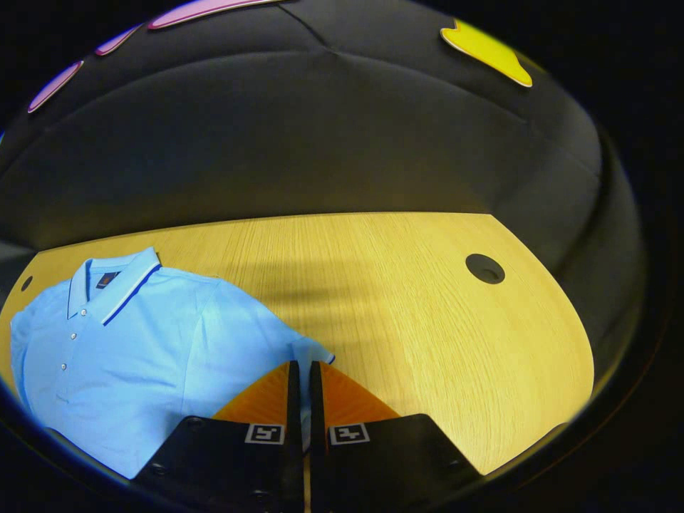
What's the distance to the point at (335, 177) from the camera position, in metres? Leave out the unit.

0.251

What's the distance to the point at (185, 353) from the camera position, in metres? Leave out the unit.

0.133

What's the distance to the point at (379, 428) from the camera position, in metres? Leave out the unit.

0.062

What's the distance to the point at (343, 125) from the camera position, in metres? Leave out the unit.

0.194

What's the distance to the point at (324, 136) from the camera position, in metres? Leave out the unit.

0.202

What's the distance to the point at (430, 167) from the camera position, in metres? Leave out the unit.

0.258

